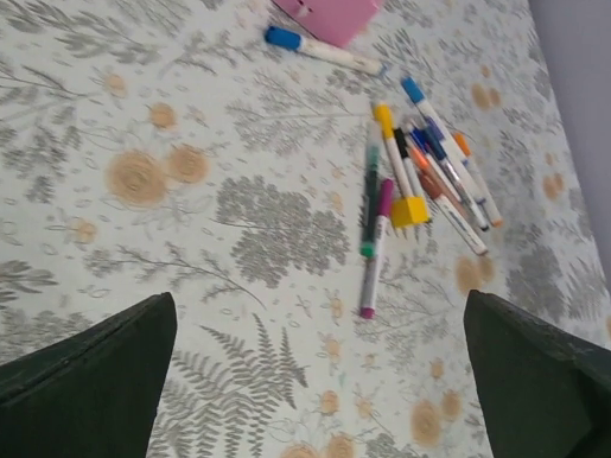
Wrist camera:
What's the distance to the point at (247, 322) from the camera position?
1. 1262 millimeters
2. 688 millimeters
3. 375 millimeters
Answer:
3.
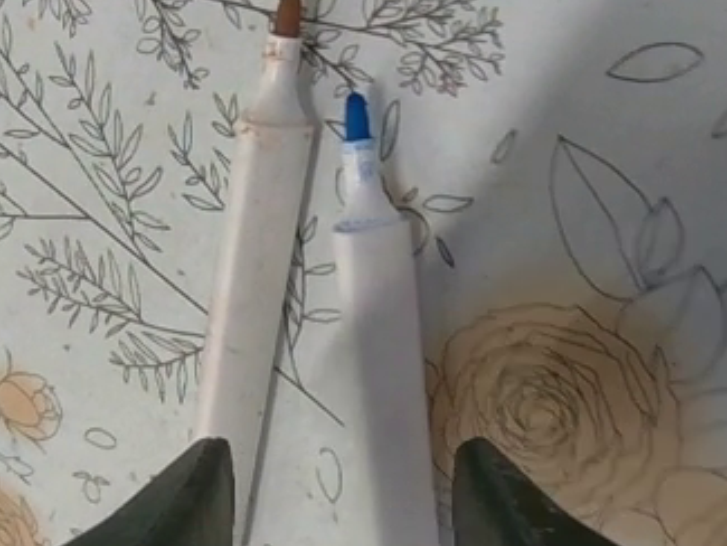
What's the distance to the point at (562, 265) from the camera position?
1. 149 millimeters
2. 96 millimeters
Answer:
1.
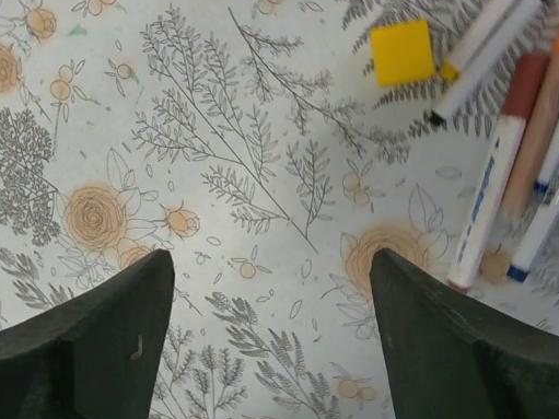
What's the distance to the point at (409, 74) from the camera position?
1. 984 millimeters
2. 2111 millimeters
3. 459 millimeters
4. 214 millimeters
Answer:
4.
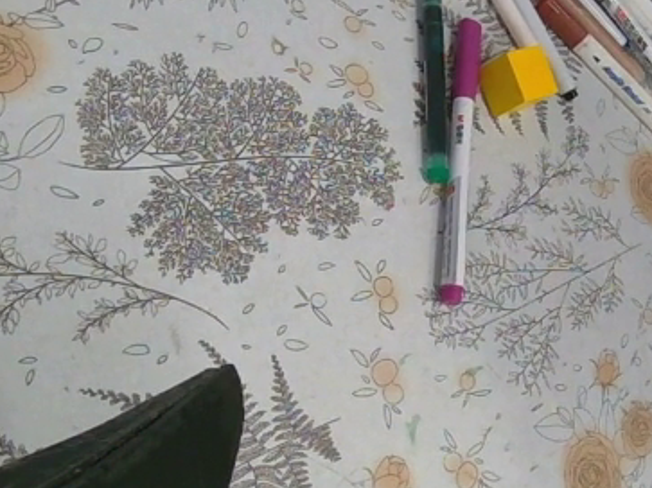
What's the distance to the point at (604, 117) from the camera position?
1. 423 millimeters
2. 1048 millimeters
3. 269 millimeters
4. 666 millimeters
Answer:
1.
